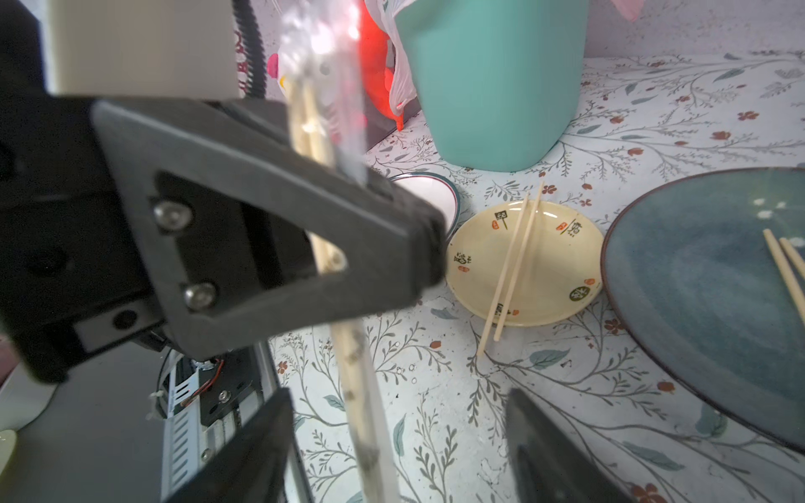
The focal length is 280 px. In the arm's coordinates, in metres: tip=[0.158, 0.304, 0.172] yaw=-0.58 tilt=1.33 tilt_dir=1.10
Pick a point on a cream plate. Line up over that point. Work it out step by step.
Cream plate: pixel (557, 287)
Where the gripper would land: (401, 406)
Gap right in the picture ≈ 0.096 m
Gap up in the picture ≈ 0.138 m
Picture right, in the arm's axes = (cos(yaw), sin(yaw)) = (cos(-0.58), sin(-0.58)) = (0.836, -0.548)
Picture up, in the arm's axes = (-sin(yaw), cos(yaw)) = (0.548, 0.836)
Move = gap right × picture right + gap up × picture up = 0.096 × (0.836, -0.548) + 0.138 × (0.548, 0.836) = (0.156, 0.063) m
Goal = tip + move = (0.158, 0.304) + (0.156, 0.063) = (0.314, 0.367) m
Length of the move = √(0.156² + 0.063²) = 0.168 m
Lined up before the move (within 0.02 m)? 0.168 ≥ 0.02, so no
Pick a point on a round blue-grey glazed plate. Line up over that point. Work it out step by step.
Round blue-grey glazed plate: pixel (694, 287)
Where the gripper would land: (401, 406)
Gap right in the picture ≈ 0.184 m
Gap up in the picture ≈ 0.108 m
Picture right, in the arm's axes = (cos(yaw), sin(yaw)) = (cos(-0.58), sin(-0.58)) = (0.836, -0.548)
Picture up, in the arm's axes = (-sin(yaw), cos(yaw)) = (0.548, 0.836)
Move = gap right × picture right + gap up × picture up = 0.184 × (0.836, -0.548) + 0.108 × (0.548, 0.836) = (0.213, -0.011) m
Goal = tip + move = (0.158, 0.304) + (0.213, -0.011) = (0.371, 0.293) m
Length of the move = √(0.213² + (-0.011)²) = 0.213 m
Lined up before the move (within 0.02 m)? 0.213 ≥ 0.02, so no
